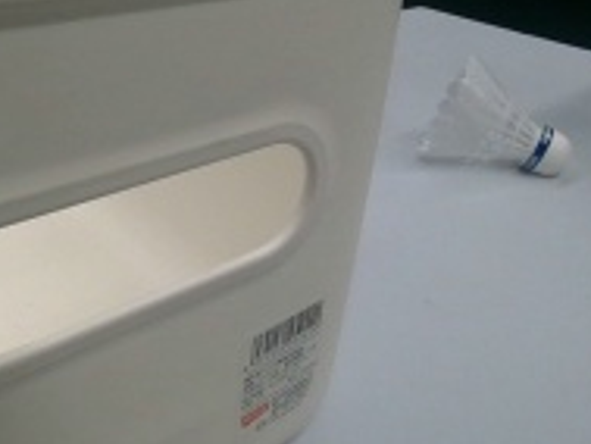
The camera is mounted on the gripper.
In camera coordinates, the spot at pixel (555, 79) has a depth of fifty-seven centimetres.
In camera coordinates, the spot at pixel (142, 123) has a depth of twelve centimetres.
In camera coordinates, the spot at pixel (348, 323) has a depth of twenty-seven centimetres.
In camera coordinates, the spot at pixel (336, 92) has a depth of sixteen centimetres.
In camera coordinates, the spot at pixel (426, 401) has a depth of twenty-four centimetres.
In camera coordinates, the spot at pixel (264, 214) has a depth of twenty-four centimetres.
